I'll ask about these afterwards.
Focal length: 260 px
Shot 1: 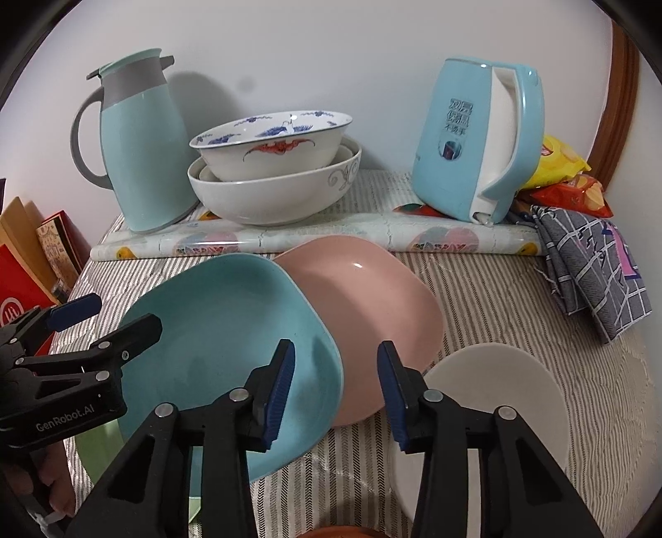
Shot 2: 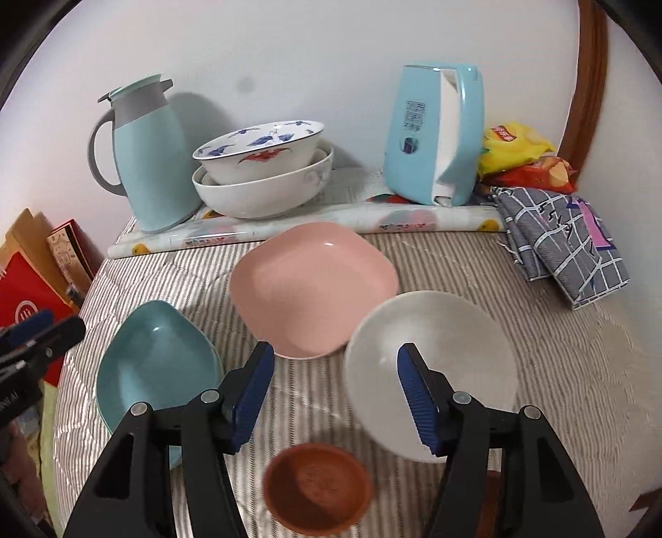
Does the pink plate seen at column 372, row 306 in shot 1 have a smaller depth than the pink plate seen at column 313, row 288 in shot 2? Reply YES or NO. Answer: YES
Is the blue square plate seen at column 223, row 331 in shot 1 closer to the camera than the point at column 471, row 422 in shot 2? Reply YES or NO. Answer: NO
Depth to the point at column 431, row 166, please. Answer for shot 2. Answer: about 28.6 centimetres
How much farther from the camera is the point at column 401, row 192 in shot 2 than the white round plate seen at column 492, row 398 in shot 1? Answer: 20.7 centimetres
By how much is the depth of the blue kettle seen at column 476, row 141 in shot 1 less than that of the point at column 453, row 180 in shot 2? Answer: 6.9 centimetres
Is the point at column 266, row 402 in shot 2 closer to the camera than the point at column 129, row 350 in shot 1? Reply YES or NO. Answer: NO
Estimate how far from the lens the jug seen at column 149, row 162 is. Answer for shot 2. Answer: about 25.2 centimetres
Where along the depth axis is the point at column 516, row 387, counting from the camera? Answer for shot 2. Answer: about 13.0 centimetres
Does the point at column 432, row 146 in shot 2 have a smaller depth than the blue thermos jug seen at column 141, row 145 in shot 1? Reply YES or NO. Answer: NO
